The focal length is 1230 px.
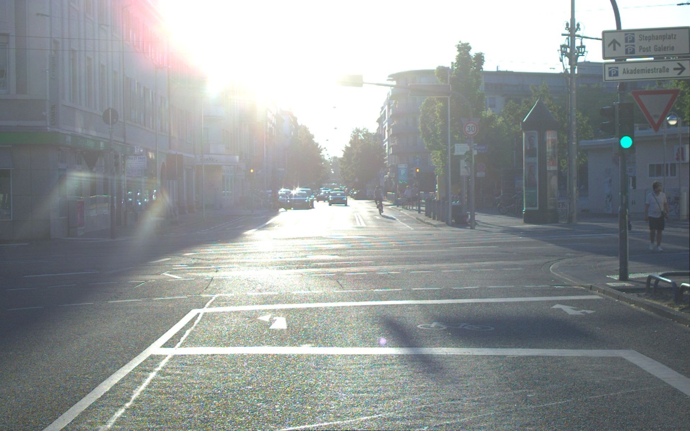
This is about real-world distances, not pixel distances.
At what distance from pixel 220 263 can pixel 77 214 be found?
20772 millimetres

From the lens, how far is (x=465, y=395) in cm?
951

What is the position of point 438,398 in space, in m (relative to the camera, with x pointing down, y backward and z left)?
(1.40, -9.21, -0.72)

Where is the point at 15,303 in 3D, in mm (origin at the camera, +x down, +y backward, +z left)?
(1355, -18118, 4809)

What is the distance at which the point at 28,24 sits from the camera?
42193 mm

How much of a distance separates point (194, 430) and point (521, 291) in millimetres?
12335

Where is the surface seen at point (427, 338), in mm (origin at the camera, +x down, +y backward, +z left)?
(1349, -13180, -902)

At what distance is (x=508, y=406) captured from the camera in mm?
8946

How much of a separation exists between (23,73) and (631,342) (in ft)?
108

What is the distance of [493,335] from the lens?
13.4 m

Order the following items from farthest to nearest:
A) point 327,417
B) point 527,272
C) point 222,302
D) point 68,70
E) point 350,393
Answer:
point 68,70 → point 527,272 → point 222,302 → point 350,393 → point 327,417

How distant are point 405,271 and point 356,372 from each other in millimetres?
13300

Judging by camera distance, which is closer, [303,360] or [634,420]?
[634,420]

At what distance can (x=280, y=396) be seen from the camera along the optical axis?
9.28 meters

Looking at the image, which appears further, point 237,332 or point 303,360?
point 237,332

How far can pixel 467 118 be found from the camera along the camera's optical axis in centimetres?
5959

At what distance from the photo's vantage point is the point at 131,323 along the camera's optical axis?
14893 mm

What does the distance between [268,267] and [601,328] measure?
1174 cm

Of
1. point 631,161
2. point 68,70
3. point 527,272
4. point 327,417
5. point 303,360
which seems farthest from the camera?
point 631,161

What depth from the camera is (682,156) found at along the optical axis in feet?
180

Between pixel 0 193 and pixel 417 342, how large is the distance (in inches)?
1250

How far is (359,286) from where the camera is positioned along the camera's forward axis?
2032cm

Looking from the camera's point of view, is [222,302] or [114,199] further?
[114,199]
